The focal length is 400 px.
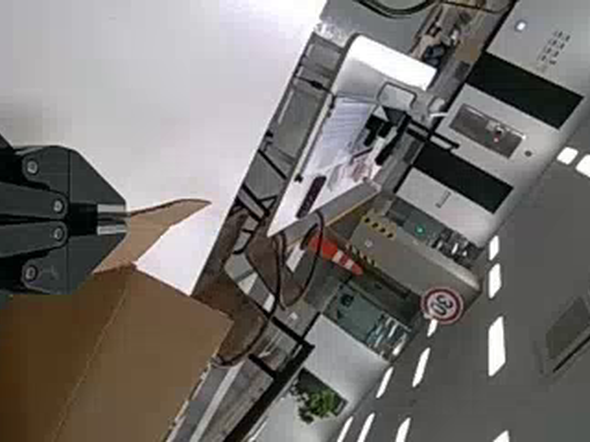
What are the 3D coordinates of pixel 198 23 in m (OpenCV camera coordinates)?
(-0.079, -0.162, 0.322)

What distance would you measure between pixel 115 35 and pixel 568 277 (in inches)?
211.39

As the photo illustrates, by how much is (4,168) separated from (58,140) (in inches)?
6.76

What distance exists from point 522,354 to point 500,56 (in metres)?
7.491

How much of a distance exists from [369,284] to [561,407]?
932.2 centimetres

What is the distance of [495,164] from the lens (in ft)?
31.706

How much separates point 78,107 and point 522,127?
10675 millimetres

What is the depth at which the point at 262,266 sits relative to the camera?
213.6 centimetres

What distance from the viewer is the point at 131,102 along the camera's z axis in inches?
12.30

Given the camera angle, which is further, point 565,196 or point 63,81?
point 565,196

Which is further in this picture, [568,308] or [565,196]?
[565,196]

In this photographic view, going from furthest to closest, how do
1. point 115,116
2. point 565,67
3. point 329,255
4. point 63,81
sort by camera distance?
1. point 565,67
2. point 329,255
3. point 115,116
4. point 63,81

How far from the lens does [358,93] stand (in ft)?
3.697

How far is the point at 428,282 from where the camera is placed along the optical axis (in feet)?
26.523

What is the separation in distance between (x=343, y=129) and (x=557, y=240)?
5643 mm

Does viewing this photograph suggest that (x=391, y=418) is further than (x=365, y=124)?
Yes

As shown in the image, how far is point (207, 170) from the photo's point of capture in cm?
47.4

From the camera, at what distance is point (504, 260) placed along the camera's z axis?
756.5 cm

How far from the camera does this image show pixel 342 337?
10.927 metres

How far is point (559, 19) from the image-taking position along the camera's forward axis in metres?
8.549

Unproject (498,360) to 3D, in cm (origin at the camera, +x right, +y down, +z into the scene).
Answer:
(243.1, 166.6, 479.5)

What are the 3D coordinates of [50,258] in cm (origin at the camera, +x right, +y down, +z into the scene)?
(-8.6, 1.3, 13.8)

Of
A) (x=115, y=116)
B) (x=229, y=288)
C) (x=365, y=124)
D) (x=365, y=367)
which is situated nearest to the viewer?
(x=115, y=116)
